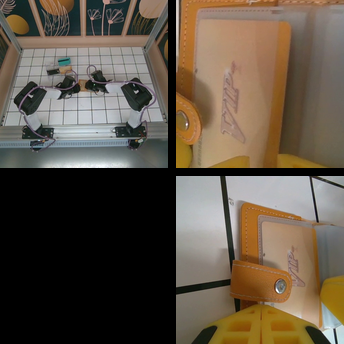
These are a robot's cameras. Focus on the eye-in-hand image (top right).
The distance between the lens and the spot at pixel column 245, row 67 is 3.9 in.
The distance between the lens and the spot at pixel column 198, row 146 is 4.9 in.
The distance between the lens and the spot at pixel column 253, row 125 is 3.9 in.
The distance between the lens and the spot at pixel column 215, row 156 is 4.6 in.
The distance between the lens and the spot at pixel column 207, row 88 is 4.6 in.
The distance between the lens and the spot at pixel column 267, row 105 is 3.7 in.
